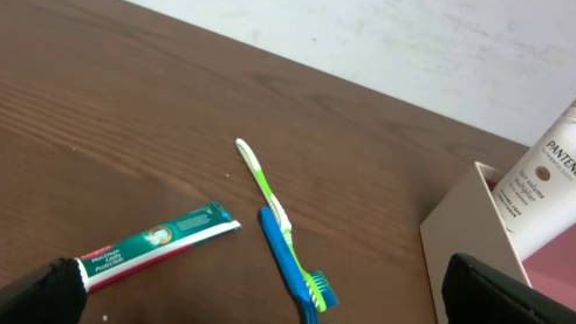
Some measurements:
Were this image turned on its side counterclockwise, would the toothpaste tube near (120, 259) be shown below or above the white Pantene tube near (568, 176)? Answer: below
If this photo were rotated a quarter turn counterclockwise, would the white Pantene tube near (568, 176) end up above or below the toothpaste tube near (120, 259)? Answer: above
